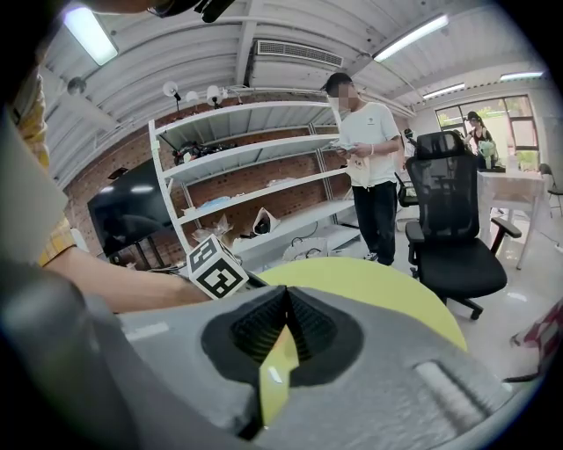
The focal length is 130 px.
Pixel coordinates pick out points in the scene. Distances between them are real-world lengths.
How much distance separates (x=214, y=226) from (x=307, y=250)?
121.3 cm

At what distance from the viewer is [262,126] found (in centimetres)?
154.0

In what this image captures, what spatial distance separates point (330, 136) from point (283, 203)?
1.09 m

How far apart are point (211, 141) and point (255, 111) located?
28.64 inches

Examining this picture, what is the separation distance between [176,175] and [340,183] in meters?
2.37

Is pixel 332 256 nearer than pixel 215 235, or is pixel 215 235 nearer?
pixel 215 235

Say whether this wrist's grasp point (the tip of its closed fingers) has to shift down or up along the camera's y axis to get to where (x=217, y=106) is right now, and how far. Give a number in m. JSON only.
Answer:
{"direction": "up", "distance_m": 1.207}

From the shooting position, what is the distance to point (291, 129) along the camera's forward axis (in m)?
1.83

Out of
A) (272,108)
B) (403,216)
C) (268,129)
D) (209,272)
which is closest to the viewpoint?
(209,272)

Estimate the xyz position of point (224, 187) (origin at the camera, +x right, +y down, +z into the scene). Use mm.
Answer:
(-788, -443, 1655)

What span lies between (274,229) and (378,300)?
1.20 meters

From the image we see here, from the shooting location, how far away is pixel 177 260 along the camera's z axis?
1524mm

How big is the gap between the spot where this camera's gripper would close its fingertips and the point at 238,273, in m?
0.11

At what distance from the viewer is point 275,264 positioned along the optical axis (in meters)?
1.52

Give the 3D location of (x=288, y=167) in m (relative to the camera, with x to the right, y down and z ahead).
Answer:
(0.072, -0.805, 1.921)

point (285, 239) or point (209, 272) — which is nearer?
point (209, 272)

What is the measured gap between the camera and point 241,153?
1.12 metres

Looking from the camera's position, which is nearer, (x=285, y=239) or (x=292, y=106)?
(x=292, y=106)

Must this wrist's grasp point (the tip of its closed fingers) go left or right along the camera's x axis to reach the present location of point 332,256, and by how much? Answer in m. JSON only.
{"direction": "right", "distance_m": 0.564}

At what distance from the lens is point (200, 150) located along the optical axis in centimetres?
99.9

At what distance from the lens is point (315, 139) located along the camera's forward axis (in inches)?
50.83

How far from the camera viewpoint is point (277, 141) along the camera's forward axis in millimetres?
1154

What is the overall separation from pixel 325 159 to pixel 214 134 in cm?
171.0

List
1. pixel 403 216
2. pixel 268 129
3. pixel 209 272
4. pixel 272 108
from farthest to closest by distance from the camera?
1. pixel 403 216
2. pixel 268 129
3. pixel 272 108
4. pixel 209 272

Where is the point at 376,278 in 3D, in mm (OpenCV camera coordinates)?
(235, 146, 283)

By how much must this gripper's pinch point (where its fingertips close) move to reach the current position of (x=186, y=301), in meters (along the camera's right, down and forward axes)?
(-0.150, 0.078, 0.061)

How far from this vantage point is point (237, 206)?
1.74m
